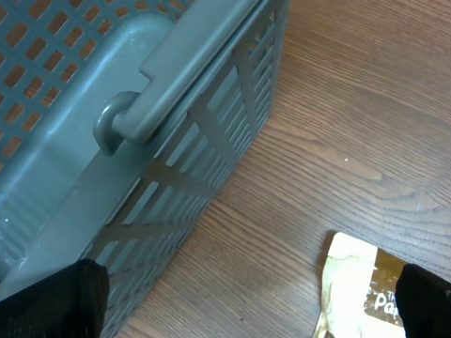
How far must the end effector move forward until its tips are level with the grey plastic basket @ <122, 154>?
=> 0.018 metres
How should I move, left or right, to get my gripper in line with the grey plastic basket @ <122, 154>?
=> left
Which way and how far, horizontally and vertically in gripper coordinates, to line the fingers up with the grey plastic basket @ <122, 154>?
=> left: 0.039 metres; up: 0.034 metres
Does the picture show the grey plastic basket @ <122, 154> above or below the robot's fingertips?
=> above
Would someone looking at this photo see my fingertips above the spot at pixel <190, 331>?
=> yes
